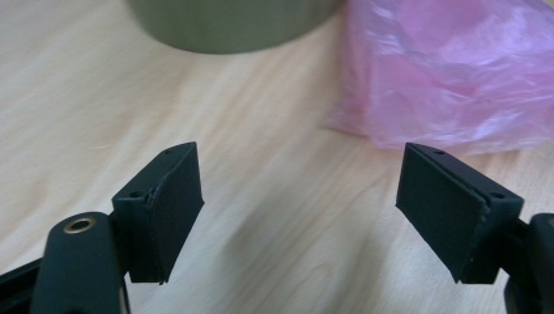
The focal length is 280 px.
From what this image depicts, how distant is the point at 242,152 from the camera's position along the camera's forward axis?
0.141 meters

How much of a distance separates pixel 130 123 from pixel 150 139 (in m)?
0.018

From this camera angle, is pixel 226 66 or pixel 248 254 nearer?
pixel 248 254

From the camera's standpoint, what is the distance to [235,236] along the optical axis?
0.397 feet

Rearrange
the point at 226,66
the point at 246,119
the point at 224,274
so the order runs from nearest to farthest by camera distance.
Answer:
the point at 224,274, the point at 246,119, the point at 226,66

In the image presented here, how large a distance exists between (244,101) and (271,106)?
15 mm

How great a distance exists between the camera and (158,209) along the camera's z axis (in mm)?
69

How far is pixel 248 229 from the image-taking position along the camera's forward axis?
0.122m

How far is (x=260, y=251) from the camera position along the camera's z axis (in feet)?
0.385

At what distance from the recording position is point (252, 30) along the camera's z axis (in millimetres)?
163

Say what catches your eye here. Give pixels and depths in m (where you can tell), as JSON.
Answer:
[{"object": "bucket", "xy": [228, 22], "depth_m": 0.158}, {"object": "bag", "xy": [456, 72]}]

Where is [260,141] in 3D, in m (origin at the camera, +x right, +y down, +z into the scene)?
(-0.008, -0.008, 0.144)

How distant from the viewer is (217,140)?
0.145 m

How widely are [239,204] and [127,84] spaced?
4.15 inches

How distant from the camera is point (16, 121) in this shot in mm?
159

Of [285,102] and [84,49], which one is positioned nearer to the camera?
[285,102]

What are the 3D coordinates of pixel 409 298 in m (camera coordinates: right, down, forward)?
(0.050, 0.053, 0.106)

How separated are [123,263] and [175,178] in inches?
0.96
